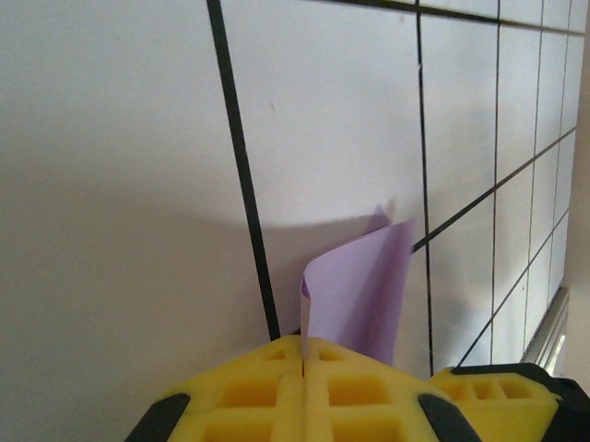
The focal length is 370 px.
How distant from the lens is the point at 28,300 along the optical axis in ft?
0.212

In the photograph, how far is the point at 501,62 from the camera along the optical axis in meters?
0.224

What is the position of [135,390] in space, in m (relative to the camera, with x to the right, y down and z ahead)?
(-0.035, 0.037, 0.081)

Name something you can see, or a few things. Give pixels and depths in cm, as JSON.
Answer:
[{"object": "tiles", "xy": [332, 120], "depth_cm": 11.7}]

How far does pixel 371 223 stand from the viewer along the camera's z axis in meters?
0.141

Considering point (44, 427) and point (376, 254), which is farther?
point (376, 254)

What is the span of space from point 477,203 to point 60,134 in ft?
0.715

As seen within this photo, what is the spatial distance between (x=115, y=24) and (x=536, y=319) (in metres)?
0.463

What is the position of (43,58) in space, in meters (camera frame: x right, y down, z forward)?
(-0.043, -0.028, 0.062)

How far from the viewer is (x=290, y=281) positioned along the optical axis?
11.2 cm

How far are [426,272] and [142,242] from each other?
0.469 ft

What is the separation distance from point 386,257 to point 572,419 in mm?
91

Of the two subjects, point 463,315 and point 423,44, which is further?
point 463,315

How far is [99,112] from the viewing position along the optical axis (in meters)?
0.069

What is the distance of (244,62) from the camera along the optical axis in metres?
0.091

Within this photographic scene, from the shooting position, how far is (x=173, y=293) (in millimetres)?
85

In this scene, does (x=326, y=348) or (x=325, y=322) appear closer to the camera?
(x=326, y=348)

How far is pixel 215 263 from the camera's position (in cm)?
9.2
